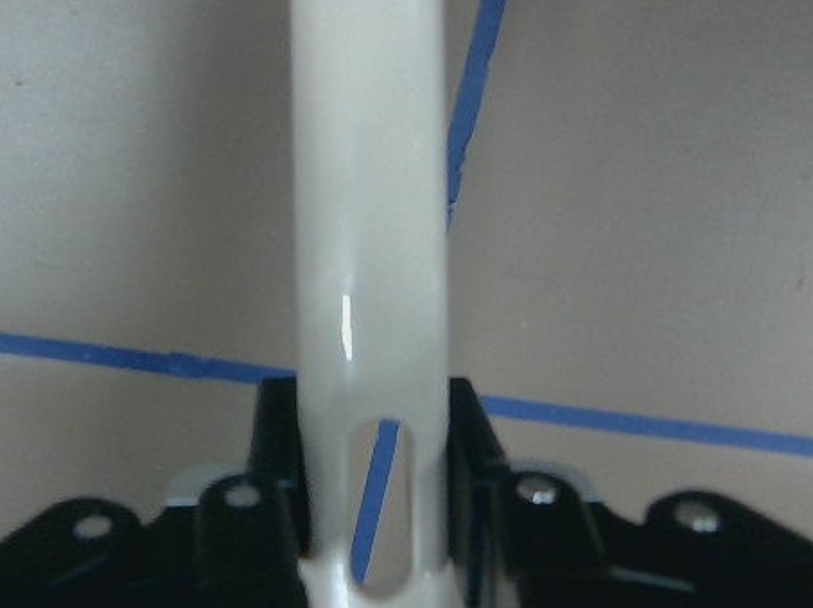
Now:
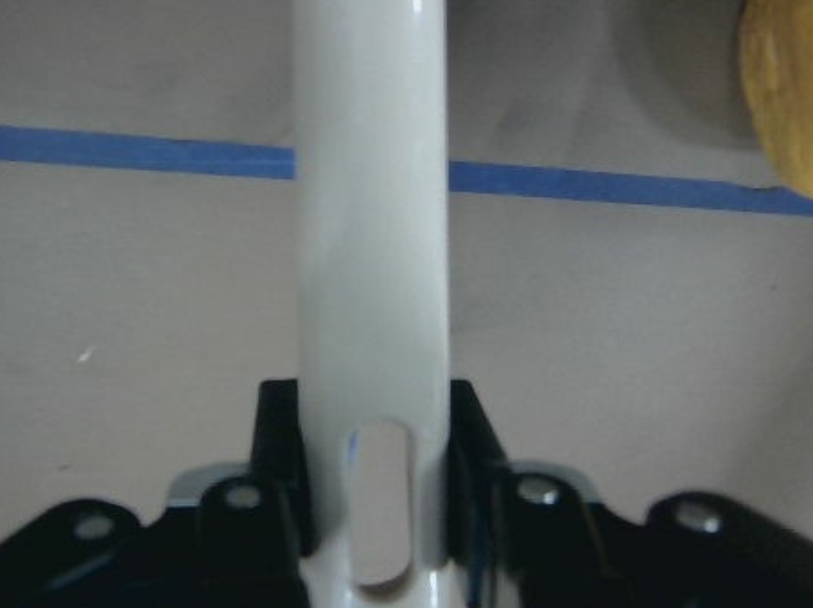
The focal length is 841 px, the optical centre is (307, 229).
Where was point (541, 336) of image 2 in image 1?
out of view
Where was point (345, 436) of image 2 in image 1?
moved
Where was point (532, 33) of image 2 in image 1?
out of view
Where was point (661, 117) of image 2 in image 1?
out of view
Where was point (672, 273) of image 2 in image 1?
out of view
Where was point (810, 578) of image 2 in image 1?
on the gripper
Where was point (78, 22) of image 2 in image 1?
out of view
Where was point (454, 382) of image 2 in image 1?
on the gripper
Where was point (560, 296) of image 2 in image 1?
out of view
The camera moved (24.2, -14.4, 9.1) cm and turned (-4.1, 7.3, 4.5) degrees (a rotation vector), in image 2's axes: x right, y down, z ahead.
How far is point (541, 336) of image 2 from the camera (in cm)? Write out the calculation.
Same point in image 1: out of view, so can't triangulate
Estimated depth ≈ 28.9 cm
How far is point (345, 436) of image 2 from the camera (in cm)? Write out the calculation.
Same point in image 1: it moved, so can't triangulate
Estimated depth ≈ 13.4 cm
